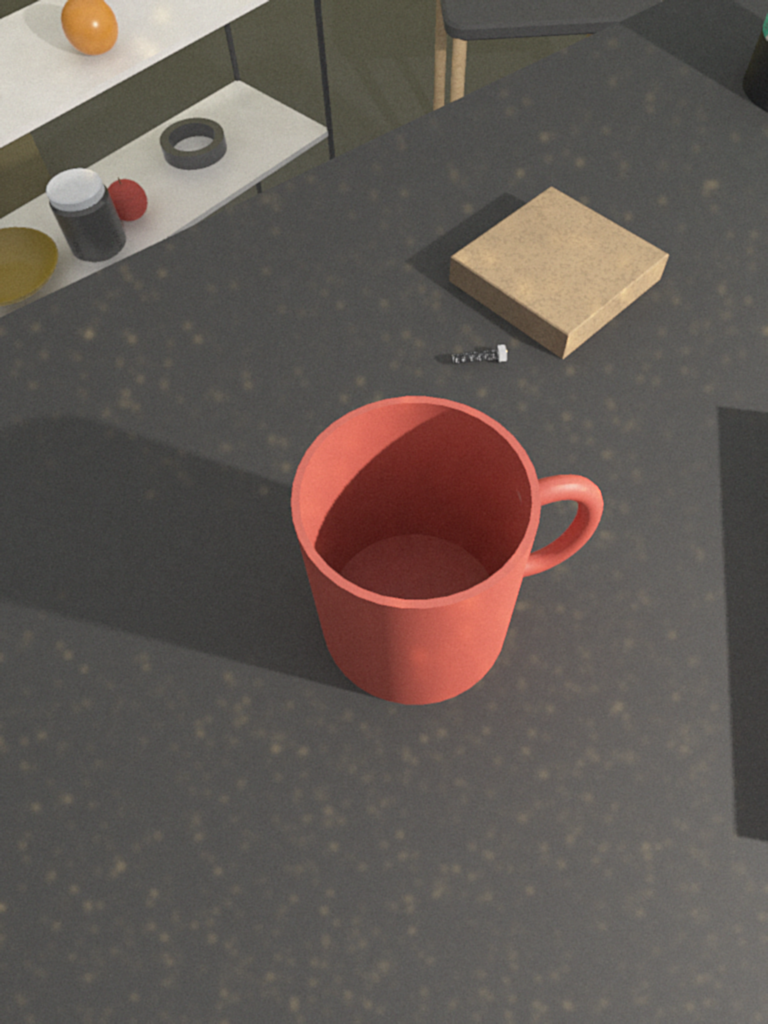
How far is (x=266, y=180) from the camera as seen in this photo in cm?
197.8

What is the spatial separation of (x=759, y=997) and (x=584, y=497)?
19.9 centimetres

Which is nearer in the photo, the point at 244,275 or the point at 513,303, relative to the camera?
the point at 513,303

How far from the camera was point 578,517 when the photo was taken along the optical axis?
317 millimetres

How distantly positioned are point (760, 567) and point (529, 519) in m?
0.172

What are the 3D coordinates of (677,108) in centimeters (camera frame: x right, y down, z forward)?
(22.2, -30.5, 56.8)

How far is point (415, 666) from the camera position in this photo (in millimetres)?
298

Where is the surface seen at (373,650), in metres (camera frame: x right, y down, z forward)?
(-0.004, 0.054, 0.291)

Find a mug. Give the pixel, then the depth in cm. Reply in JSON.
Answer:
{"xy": [424, 538], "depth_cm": 38.2}

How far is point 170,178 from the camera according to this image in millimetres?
1212

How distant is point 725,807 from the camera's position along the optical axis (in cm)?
31.6

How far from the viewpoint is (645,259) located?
456 millimetres

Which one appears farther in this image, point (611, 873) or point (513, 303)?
point (513, 303)

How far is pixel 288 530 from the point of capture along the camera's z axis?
391 millimetres

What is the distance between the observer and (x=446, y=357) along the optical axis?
0.448 metres

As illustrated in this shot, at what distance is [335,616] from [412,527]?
10.2 cm

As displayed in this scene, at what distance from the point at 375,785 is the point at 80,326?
333 mm
